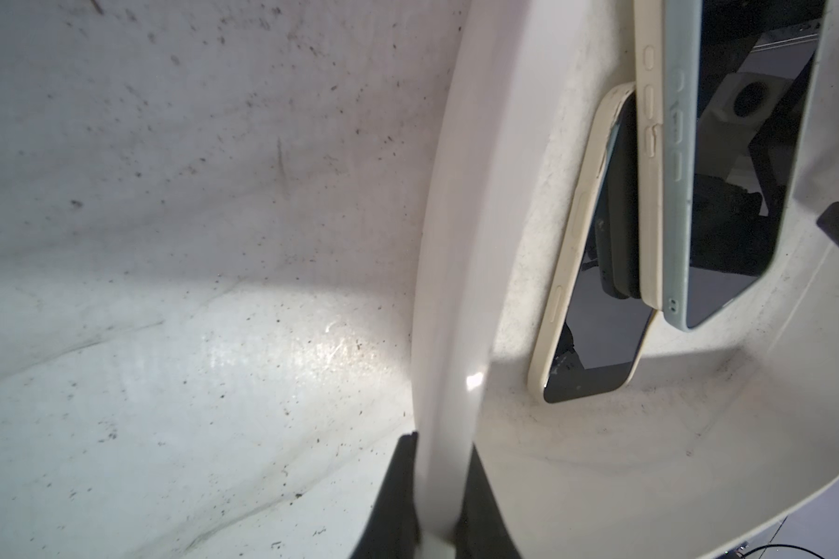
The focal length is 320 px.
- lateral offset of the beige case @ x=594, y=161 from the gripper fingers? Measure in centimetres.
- Maybe 6.7 centimeters right.
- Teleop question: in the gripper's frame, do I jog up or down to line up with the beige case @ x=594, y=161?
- It's up.
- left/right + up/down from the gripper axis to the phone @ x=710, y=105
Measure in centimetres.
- It's 10.6 centimeters right and 8.8 centimeters up in the gripper's frame.
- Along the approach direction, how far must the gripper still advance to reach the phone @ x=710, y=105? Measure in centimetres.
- Around 7.6 centimeters to go.
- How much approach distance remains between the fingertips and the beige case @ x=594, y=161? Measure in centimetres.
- 7.9 centimeters from the fingertips.
